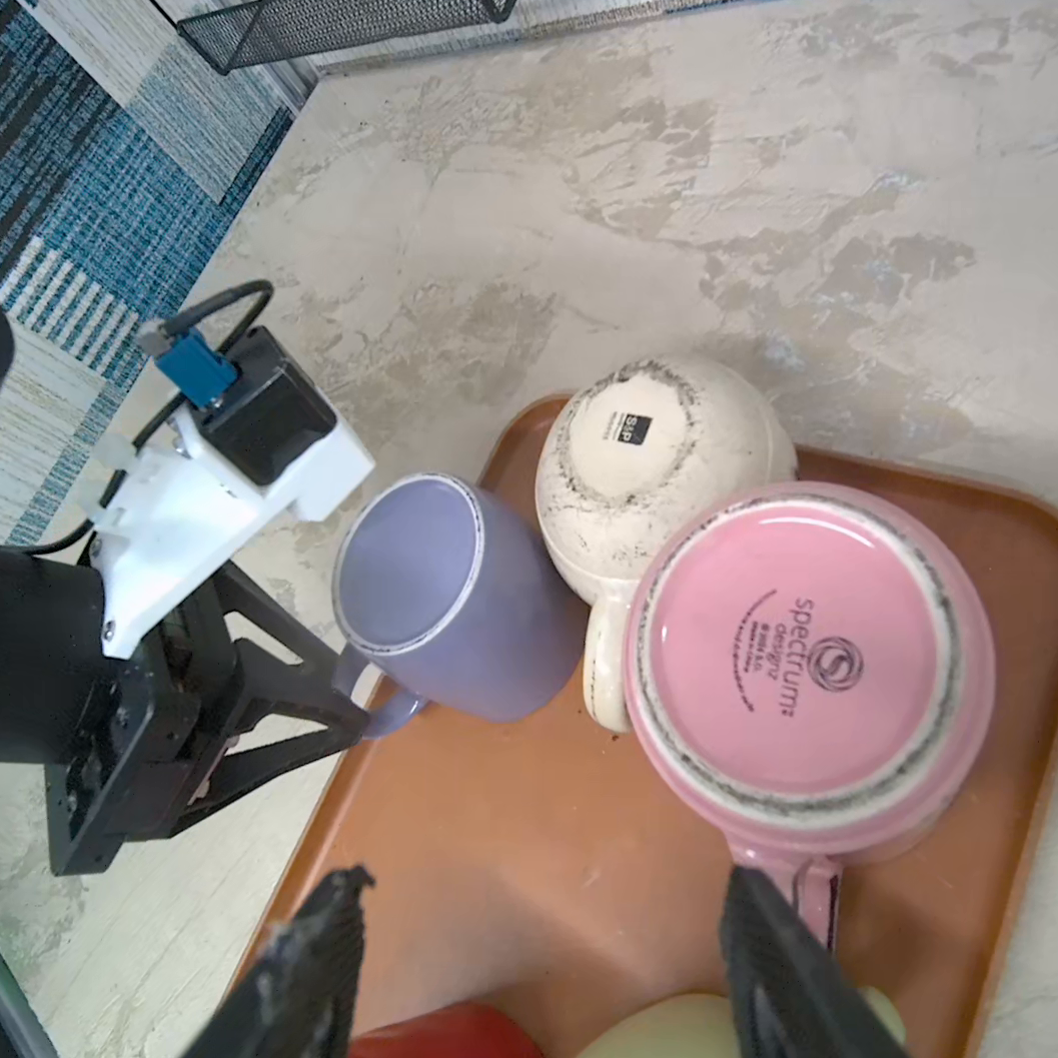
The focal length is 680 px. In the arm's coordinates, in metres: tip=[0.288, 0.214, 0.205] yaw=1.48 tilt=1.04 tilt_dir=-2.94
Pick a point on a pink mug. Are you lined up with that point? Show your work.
Pink mug: pixel (801, 646)
Going straight down, the gripper lands at: (768, 923)
Error right in the image ≈ 0.036 m
Error up in the image ≈ 0.055 m
Image right, in the arm's axes = (cos(yaw), sin(yaw)) = (cos(1.48), sin(1.48)) = (0.091, 0.996)
Image up, in the arm's axes = (-sin(yaw), cos(yaw)) = (-0.996, 0.091)
Move = error right · image right + error up · image up = 0.036 · (0.091, 0.996) + 0.055 · (-0.996, 0.091) = (-0.052, 0.041) m
Target = tip + move = (0.288, 0.214) + (-0.052, 0.041) = (0.236, 0.255) m
Length of the move = √((-0.052)² + 0.041²) = 0.066 m
Lined up (within 0.02 m)? 0.066 ≥ 0.02, so no
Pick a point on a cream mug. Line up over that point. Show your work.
Cream mug: pixel (656, 437)
Going straight down, the gripper lands at: (768, 923)
Error right in the image ≈ 0.002 m
Error up in the image ≈ 0.137 m
Image right, in the arm's axes = (cos(yaw), sin(yaw)) = (cos(1.48), sin(1.48)) = (0.091, 0.996)
Image up, in the arm's axes = (-sin(yaw), cos(yaw)) = (-0.996, 0.091)
Move = error right · image right + error up · image up = 0.002 · (0.091, 0.996) + 0.137 · (-0.996, 0.091) = (-0.136, 0.014) m
Target = tip + move = (0.288, 0.214) + (-0.136, 0.014) = (0.152, 0.228) m
Length of the move = √((-0.136)² + 0.014²) = 0.137 m
Lined up before moving (within 0.02 m)? 0.137 ≥ 0.02, so no
